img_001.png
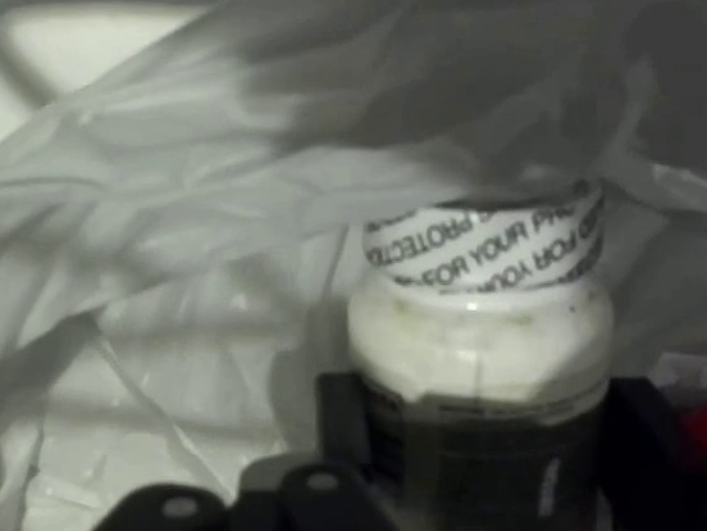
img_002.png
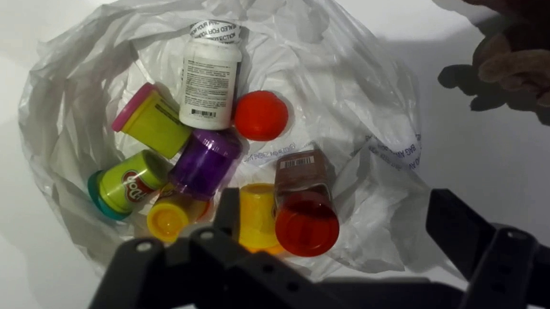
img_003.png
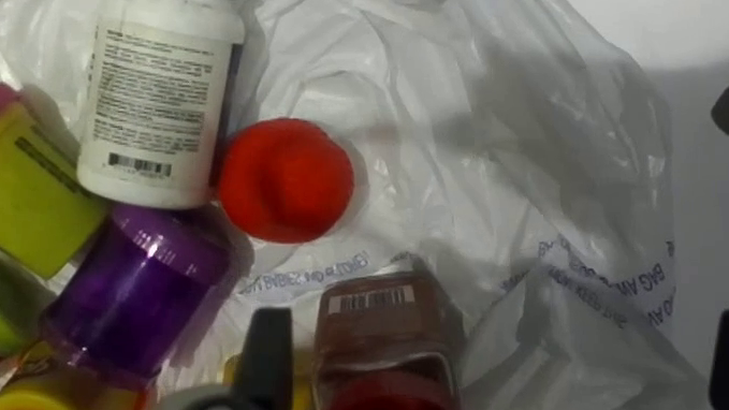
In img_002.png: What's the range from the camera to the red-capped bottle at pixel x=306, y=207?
about 23.4 centimetres

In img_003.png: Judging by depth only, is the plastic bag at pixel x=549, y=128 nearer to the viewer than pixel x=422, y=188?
yes

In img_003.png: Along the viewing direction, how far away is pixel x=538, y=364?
about 27.0 centimetres

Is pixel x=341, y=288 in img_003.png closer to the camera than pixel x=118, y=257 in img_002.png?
no

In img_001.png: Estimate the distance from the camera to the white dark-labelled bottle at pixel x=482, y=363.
about 15.0 centimetres

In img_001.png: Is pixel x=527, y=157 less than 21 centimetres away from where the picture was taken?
yes

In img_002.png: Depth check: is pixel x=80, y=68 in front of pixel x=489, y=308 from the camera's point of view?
no

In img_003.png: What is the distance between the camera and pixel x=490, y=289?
about 28.5 centimetres

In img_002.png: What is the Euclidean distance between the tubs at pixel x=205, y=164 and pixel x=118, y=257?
about 18.9 centimetres

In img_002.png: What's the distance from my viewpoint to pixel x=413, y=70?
about 30.6 centimetres

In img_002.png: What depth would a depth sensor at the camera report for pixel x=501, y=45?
about 28.0 centimetres

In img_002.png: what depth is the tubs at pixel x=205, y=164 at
about 28.9 centimetres

